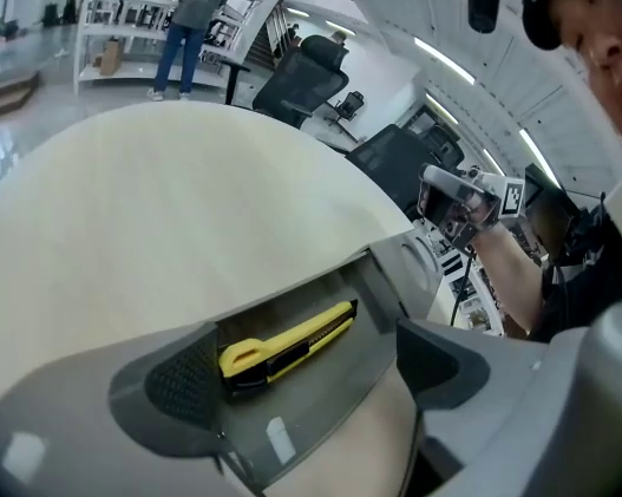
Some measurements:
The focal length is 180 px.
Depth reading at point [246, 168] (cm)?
approximately 23.9 cm

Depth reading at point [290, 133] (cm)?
approximately 42.4 cm

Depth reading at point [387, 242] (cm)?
approximately 24.2 cm

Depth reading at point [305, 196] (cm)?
approximately 28.6 cm

